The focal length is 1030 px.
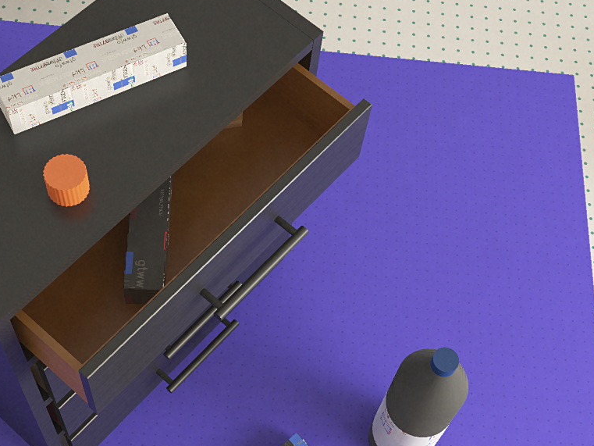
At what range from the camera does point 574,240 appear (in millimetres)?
1613

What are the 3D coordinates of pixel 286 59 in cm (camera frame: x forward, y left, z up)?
(108.6, 1.1, 17.2)

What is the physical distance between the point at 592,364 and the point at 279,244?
0.497 meters

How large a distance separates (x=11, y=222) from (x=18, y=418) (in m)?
0.390

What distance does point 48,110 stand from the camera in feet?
3.317

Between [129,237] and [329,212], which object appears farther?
[329,212]

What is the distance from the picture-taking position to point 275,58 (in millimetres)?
1086

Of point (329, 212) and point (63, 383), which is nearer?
point (63, 383)

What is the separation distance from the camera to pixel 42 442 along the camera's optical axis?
126.6cm

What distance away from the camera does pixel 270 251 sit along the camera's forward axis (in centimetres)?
145.2

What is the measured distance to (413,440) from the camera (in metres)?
1.294

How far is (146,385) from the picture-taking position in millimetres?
1382

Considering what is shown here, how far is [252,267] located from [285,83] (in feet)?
1.141

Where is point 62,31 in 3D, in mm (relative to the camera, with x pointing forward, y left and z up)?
(1079, 245, 200)

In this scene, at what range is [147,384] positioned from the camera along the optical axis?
1382mm

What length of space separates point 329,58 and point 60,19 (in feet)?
3.926

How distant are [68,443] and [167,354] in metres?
0.185

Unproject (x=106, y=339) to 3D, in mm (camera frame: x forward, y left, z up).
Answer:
(1052, 195, -119)

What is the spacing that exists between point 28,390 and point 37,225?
21.4cm

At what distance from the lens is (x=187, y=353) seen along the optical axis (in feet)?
4.739
